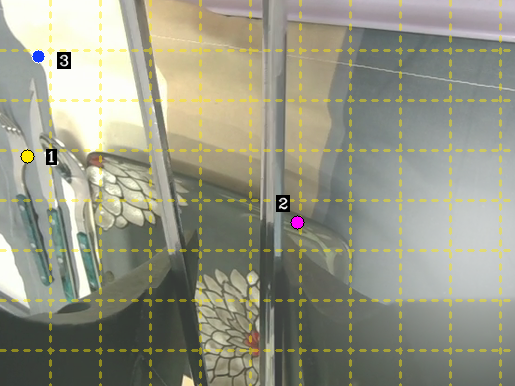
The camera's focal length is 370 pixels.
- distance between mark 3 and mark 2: 0.212 metres
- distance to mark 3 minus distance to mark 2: 0.047 metres
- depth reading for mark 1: 0.315 metres
